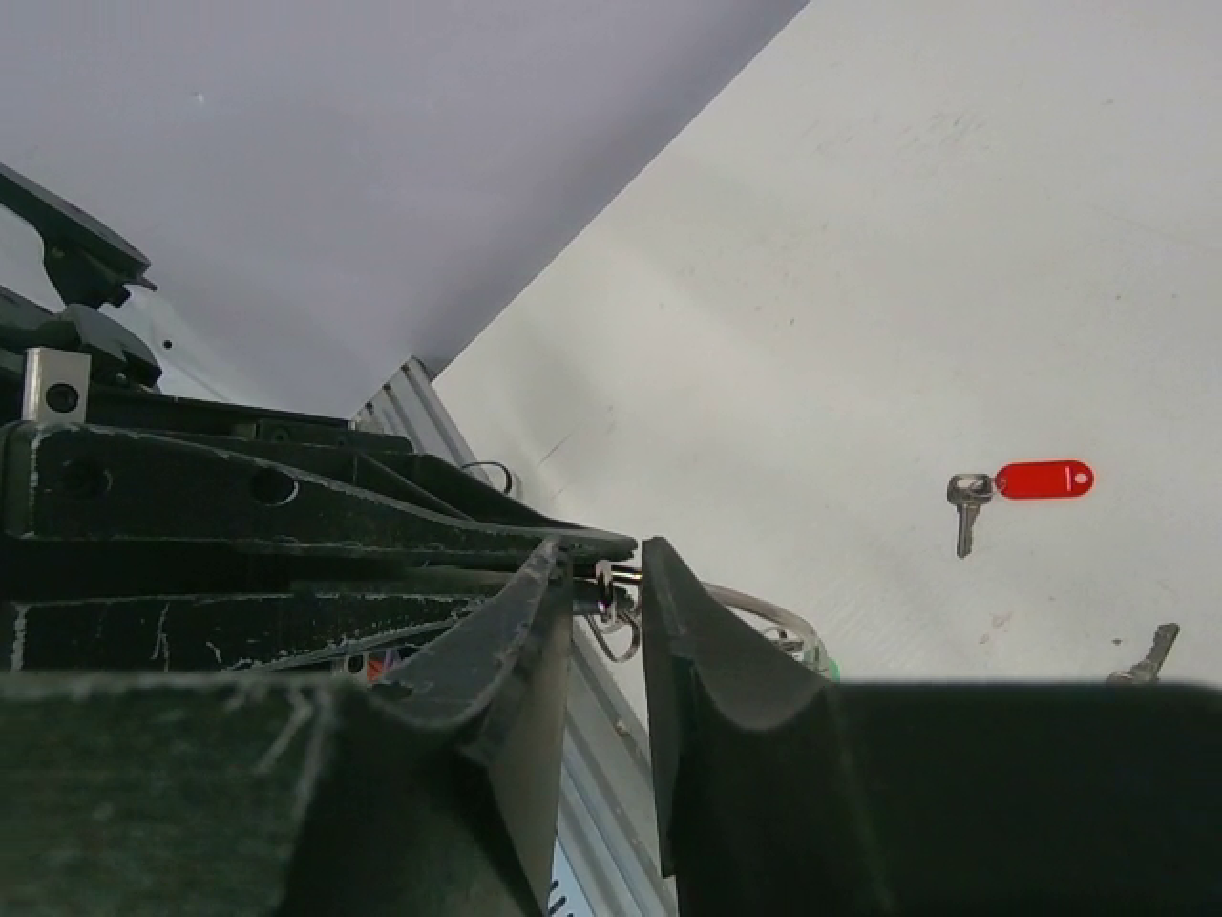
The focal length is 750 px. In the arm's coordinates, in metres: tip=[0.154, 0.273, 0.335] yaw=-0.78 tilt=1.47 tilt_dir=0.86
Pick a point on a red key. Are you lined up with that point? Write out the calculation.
Red key: pixel (1024, 478)
Going straight down, the gripper lands at: (934, 783)
Gap right in the picture ≈ 0.084 m
Gap up in the picture ≈ 0.157 m
Picture right, in the arm's axes = (cos(yaw), sin(yaw)) = (cos(-0.78), sin(-0.78)) = (0.711, -0.703)
Picture up, in the arm's axes = (-sin(yaw), cos(yaw)) = (0.703, 0.711)
Move = gap right · picture right + gap up · picture up = 0.084 · (0.711, -0.703) + 0.157 · (0.703, 0.711) = (0.170, 0.053) m
Target = tip + move = (0.154, 0.273) + (0.170, 0.053) = (0.324, 0.326) m
Distance to move = √(0.170² + 0.053²) = 0.178 m
Lined up (within 0.02 m)? 0.178 ≥ 0.02, so no
